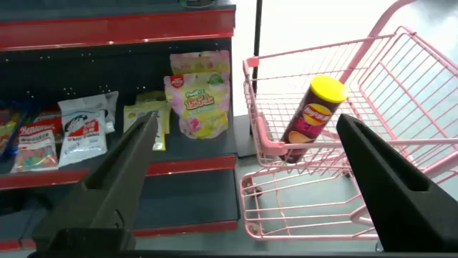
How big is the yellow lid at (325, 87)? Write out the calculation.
Real size ≈ 6.2 cm
Opposite edges: (311, 82), (347, 96)
Size in the image = √((347 − 311)² + (96 − 82)²) = 39 px
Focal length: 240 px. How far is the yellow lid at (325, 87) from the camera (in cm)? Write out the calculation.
Depth = focal length × real size / size in the image = 240 × 6.2 / 39 = 38.2 cm
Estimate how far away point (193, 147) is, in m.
0.690
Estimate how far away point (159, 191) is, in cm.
100.4
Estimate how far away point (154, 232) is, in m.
0.944
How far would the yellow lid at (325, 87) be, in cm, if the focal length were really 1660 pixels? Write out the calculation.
Depth = focal length × real size / size in the image = 1660 × 6.2 / 39 = 263.9 cm
